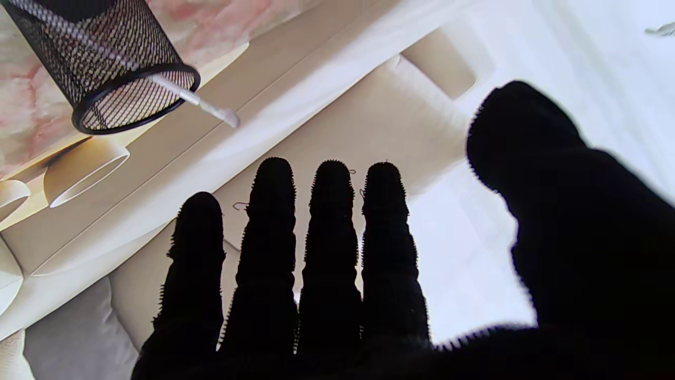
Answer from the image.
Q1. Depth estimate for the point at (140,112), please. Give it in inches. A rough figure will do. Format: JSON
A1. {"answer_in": 10}

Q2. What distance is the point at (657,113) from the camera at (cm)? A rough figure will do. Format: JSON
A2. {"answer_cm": 60}

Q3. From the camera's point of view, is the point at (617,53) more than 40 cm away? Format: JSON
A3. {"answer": true}

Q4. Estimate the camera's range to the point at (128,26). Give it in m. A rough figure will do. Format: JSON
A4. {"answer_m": 0.19}

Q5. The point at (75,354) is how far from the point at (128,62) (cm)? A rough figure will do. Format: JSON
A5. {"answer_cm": 44}

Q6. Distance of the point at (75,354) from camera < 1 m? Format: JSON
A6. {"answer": true}

